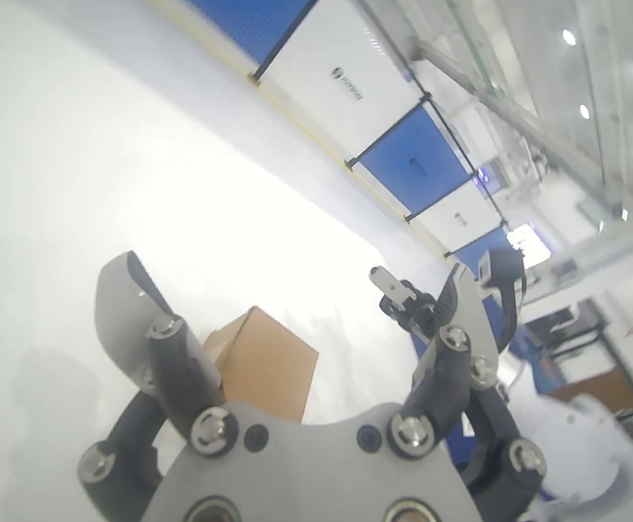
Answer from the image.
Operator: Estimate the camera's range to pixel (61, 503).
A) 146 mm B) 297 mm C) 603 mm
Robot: A)
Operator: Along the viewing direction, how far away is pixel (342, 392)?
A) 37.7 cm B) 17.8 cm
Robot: A)
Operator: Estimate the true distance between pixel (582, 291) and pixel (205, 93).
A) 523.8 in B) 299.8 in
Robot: B)
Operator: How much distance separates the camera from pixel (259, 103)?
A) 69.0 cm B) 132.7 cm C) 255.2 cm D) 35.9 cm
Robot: C)
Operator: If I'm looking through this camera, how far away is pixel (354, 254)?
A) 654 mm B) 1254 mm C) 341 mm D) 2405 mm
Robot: A)
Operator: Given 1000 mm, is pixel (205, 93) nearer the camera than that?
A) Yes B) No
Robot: B)
